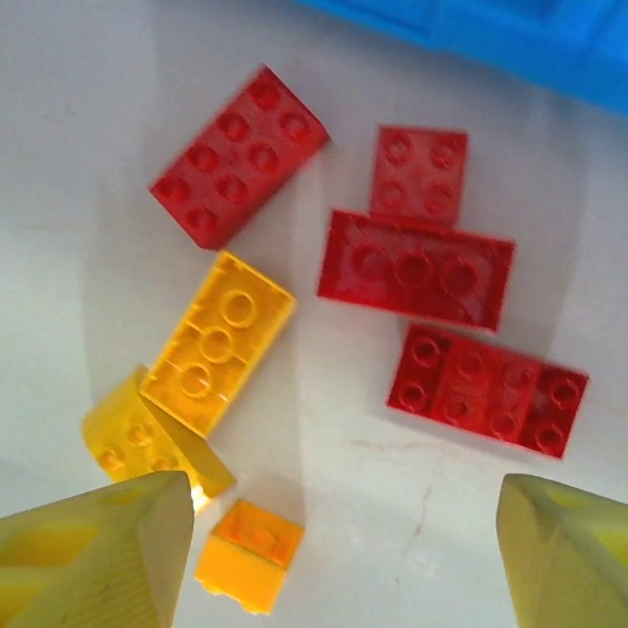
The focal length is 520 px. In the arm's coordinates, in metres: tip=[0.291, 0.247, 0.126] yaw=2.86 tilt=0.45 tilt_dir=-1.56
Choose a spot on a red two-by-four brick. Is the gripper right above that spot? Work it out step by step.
Red two-by-four brick: pixel (264, 136)
Where the gripper would land: (382, 390)
Gap right in the image ~ -0.042 m
Gap up in the image ~ 0.093 m
Image right, in the arm's axes = (cos(yaw), sin(yaw)) = (cos(2.86), sin(2.86)) = (-0.961, 0.278)
Image up, in the arm's axes = (-sin(yaw), cos(yaw)) = (-0.278, -0.961)
Move = gap right * image right + gap up * image up = -0.042 * (-0.961, 0.278) + 0.093 * (-0.278, -0.961) = (0.015, -0.101) m
Goal = tip + move = (0.291, 0.247) + (0.015, -0.101) = (0.306, 0.146) m
Length of the move = sqrt(0.015**2 + (-0.101)**2) = 0.102 m
Lined up (within 0.02 m)? 0.102 >= 0.02, so no
